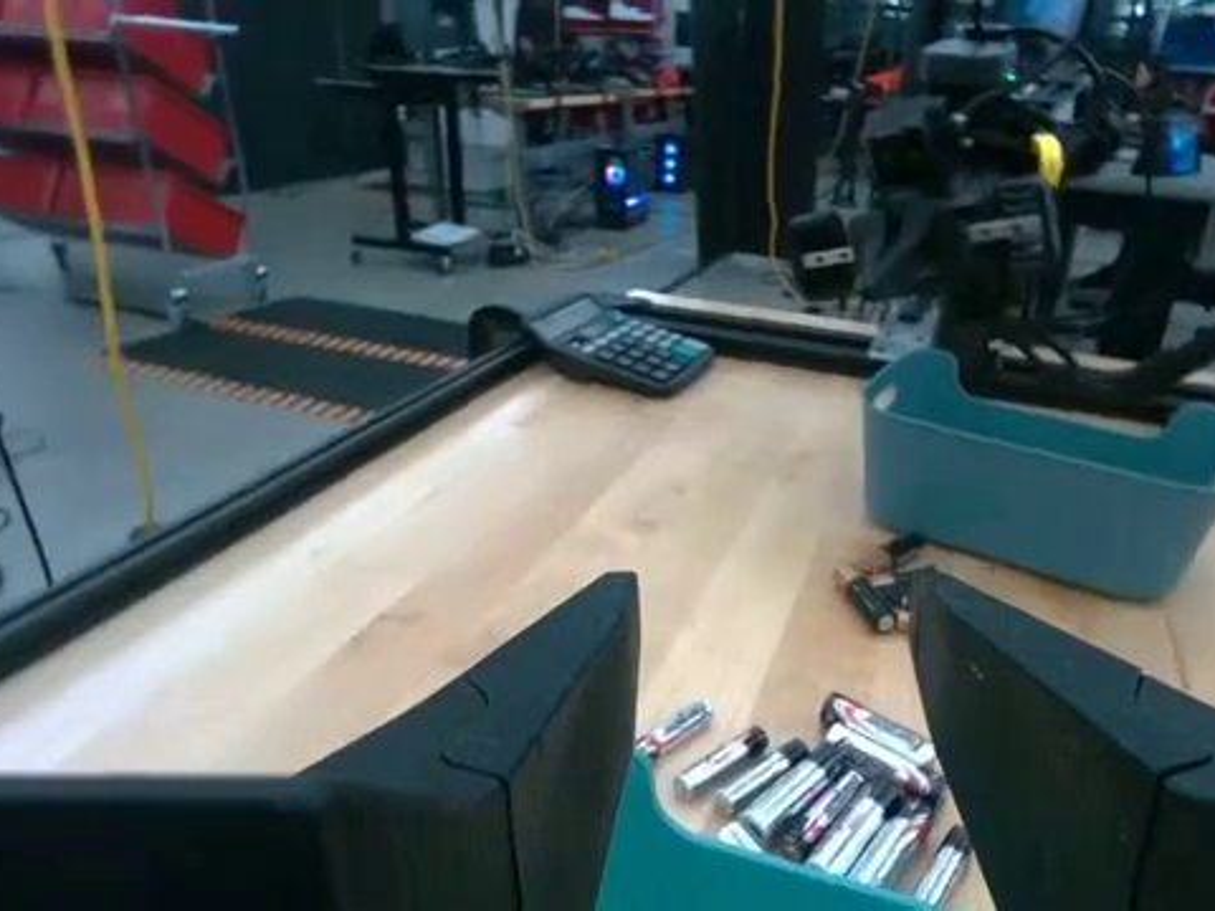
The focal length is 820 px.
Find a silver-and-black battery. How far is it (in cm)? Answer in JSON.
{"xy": [747, 785], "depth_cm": 30.8}
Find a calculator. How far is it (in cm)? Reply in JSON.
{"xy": [606, 345], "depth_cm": 71.3}
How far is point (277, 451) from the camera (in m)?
2.461
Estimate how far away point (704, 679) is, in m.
0.370
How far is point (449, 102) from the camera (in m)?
4.087
